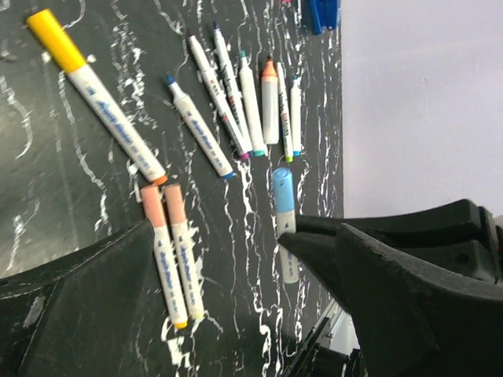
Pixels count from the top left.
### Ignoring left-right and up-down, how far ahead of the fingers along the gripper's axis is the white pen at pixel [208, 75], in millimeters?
Roughly 171 millimeters

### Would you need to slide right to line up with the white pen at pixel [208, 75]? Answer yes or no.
No

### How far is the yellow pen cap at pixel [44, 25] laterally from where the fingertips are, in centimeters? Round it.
10 centimeters to the left

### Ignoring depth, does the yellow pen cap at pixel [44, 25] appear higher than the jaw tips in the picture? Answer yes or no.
Yes

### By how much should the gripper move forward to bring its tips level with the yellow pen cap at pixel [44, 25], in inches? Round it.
Roughly 3 inches

